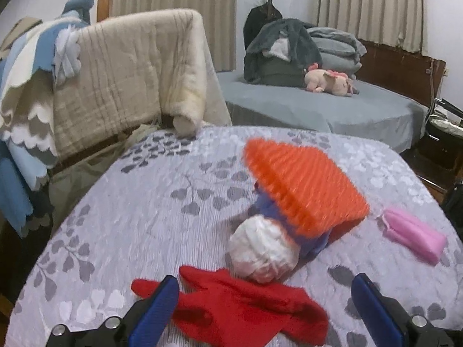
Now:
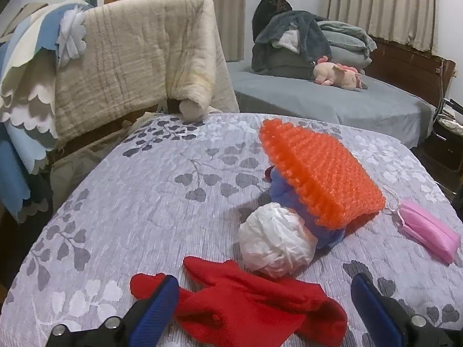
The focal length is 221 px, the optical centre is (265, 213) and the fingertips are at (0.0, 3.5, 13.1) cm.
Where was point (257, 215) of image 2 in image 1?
[244, 226]
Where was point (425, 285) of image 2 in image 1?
[410, 285]
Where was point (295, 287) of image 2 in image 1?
[280, 291]
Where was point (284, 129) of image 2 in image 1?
[266, 147]
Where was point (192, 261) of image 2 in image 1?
[187, 270]
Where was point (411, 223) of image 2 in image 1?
[396, 227]
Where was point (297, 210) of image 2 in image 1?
[281, 220]
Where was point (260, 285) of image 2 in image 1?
[249, 289]
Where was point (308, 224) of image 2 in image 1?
[290, 234]
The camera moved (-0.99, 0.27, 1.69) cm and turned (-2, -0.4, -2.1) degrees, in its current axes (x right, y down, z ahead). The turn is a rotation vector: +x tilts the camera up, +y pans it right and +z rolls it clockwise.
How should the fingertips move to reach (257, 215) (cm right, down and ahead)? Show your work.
Match in image 1: (244, 226)
Lens distortion: small
Corrected for the turn = (244, 226) rotated by (2, 0.4, 2.1) degrees = (245, 218)
Disparity in x = 245 − 257 = -12 px
Pixels from centre = 245 − 265 = -20 px
Depth = (focal length × move right − pixels from centre × move ahead) ÷ disparity = (221 × (-0.99) − (-20) × 1.69) ÷ (-12) = (-218.79 − (-33.8)) ÷ (-12) = -184.99 ÷ (-12) = 15.4 cm
Right of the camera = (x − centre x) × depth ÷ focal length = (257 − 265) × 15.4 ÷ 221 = -0.6 cm
Down from the camera = (y − centre y) × depth ÷ focal length = (215 − 213) × 15.4 ÷ 221 = 0.1 cm
Offset = (right, down, depth) − fingertips = (-0.6, 0.1, 15.4) − (0.0, 3.5, 13.1) = (-0.6, -3.4, 2.3) cm
Is that point where the fingertips would close? no
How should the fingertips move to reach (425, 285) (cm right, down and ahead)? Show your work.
Match in image 1: (410, 285)
Lens distortion: too large to triangulate
Depth ≈ 16.3 cm
Right of the camera ≈ 15.5 cm
Down from the camera ≈ 7.0 cm
Offset = (right, down, depth) − fingertips = (15.5, 7.0, 16.3) − (0.0, 3.5, 13.1) = (15.5, 3.5, 3.2) cm
Is that point where the fingertips would close? no
